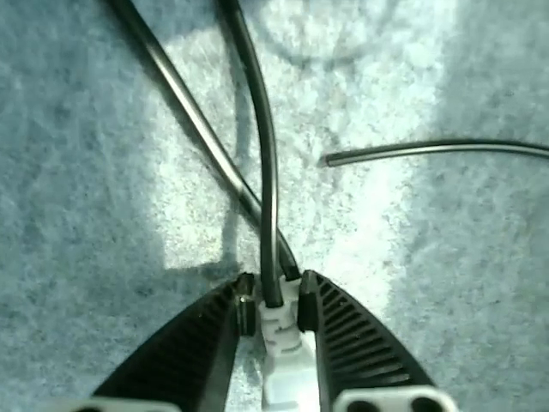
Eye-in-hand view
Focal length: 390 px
The estimated distance from the bench located at (78, 172) to the white plug located at (282, 344) is eight centimetres.
The estimated depth of the white plug located at (282, 344) from the camera is twelve centimetres.
The distance between the camera and the spot at pixel (119, 148) comes out to twelve centimetres.
